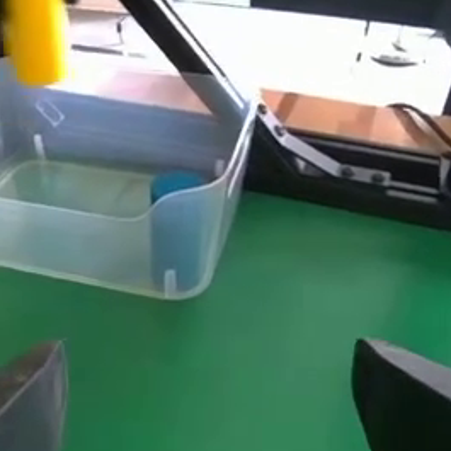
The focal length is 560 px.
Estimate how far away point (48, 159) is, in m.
0.437
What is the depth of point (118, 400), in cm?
27.0
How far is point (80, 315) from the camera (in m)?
0.314
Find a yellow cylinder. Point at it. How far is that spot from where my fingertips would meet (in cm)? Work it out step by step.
Where the fingertips would meet: at (219, 363), depth ≈ 10.9 cm
Yellow cylinder: at (34, 26), depth ≈ 25.6 cm
Ahead = object depth - fingertip depth = 25.6 - 10.9 = 14.7 cm
Right of the fingertips ≈ -7.1 cm
Down from the fingertips ≈ -13.1 cm
Straight-line distance = √(ahead² + right² + down²) = √(14.7² + (-7.1)² + (-13.1)²) = 20.9 cm
